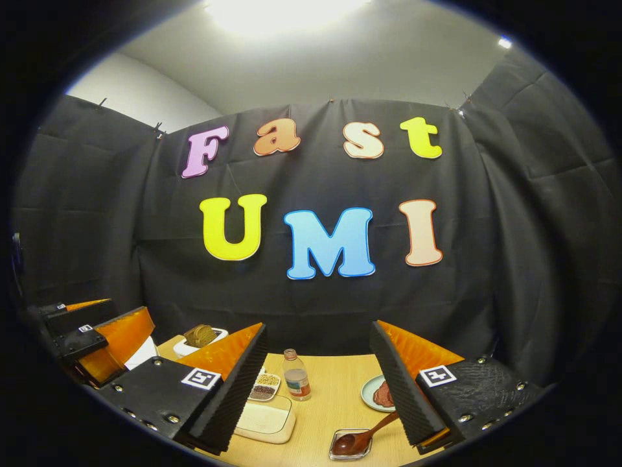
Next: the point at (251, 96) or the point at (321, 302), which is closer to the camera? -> point at (321, 302)
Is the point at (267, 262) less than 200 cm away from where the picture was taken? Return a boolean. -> true
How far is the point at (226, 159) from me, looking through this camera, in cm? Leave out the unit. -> 87.9
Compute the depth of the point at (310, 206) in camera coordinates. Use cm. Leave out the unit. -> 83.2
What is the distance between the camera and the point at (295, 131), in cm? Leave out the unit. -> 88.0
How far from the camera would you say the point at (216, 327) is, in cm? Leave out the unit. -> 79.2
